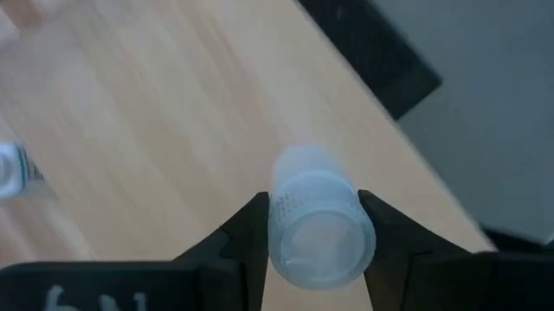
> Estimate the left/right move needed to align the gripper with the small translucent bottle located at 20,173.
About 255 millimetres to the left.
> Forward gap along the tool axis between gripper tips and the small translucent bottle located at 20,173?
That'd be 144 millimetres.
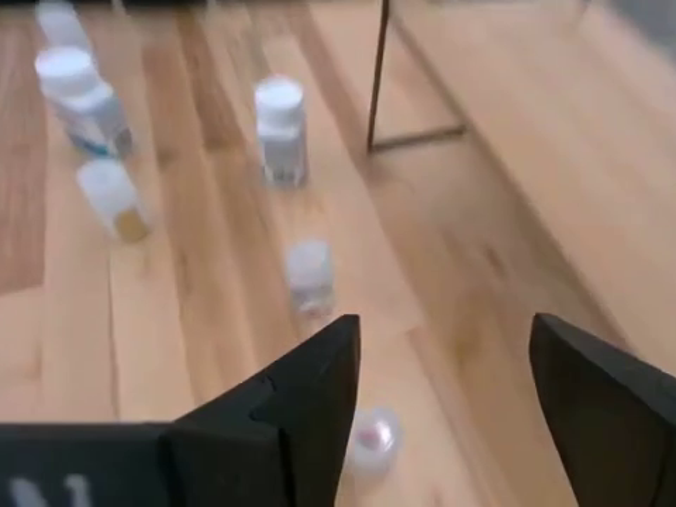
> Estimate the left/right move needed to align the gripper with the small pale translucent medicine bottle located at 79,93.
About 270 millimetres to the left.
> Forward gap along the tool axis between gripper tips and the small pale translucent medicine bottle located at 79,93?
That'd be 286 millimetres.
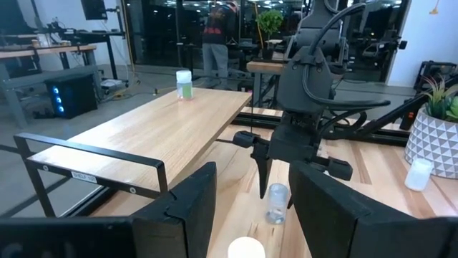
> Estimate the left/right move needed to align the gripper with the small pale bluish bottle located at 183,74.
About 115 millimetres to the left.
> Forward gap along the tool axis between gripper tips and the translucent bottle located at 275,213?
That'd be 218 millimetres.
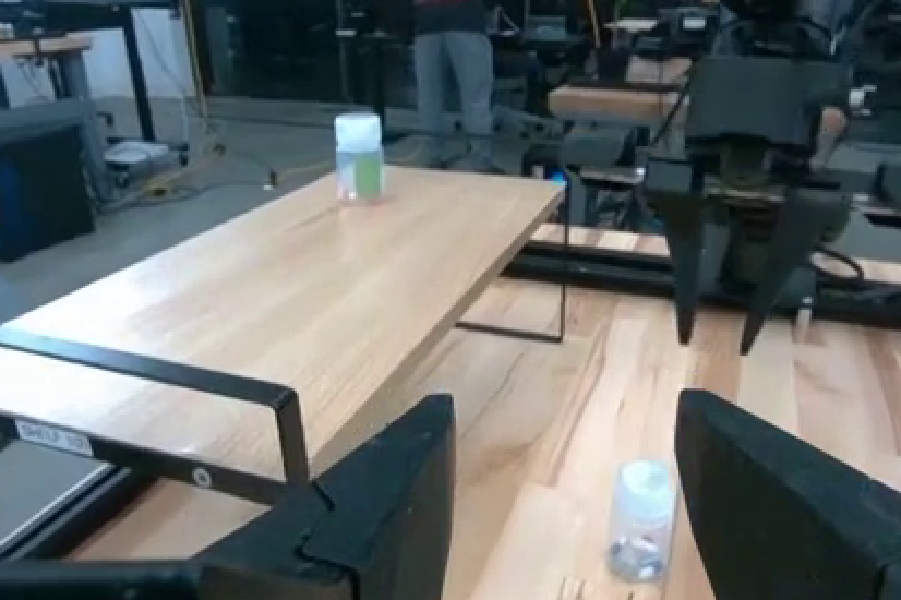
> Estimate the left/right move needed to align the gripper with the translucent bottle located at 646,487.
About 65 millimetres to the right.
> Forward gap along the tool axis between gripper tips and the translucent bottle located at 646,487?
That'd be 216 millimetres.
